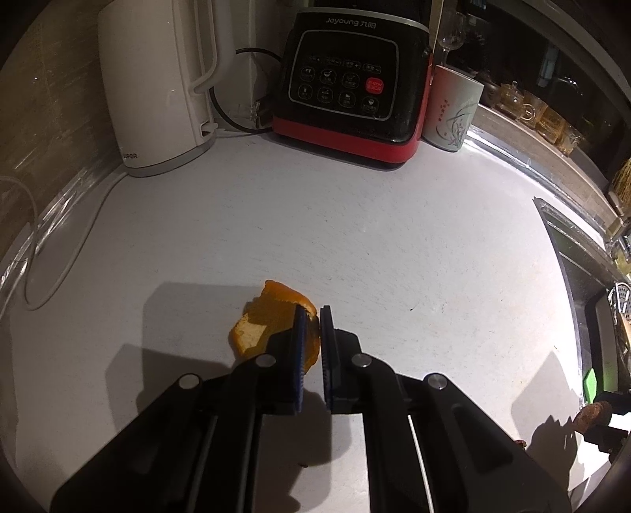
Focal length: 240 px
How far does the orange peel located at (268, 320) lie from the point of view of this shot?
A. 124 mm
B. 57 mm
A
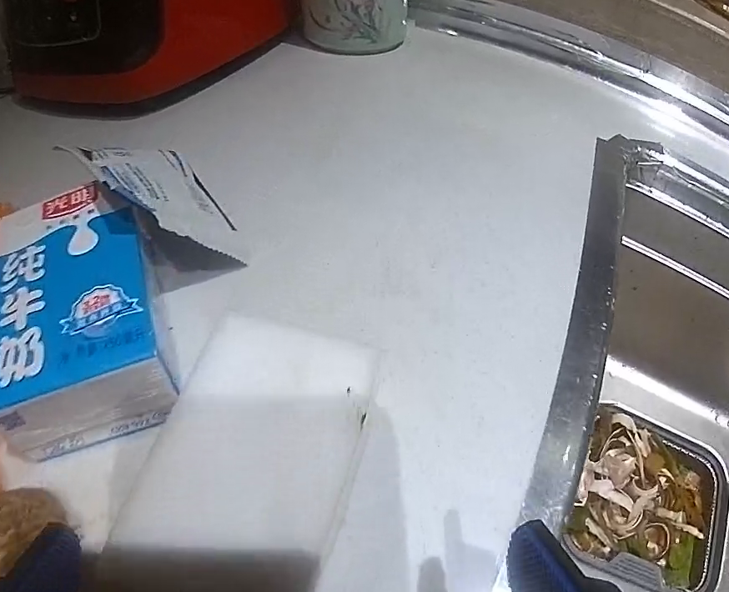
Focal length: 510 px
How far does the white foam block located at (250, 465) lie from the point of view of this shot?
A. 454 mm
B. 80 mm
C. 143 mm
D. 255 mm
C
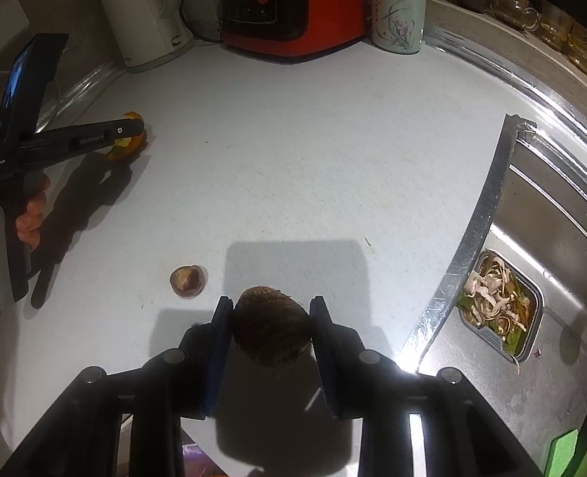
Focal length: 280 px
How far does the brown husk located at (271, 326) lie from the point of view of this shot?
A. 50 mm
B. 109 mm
B
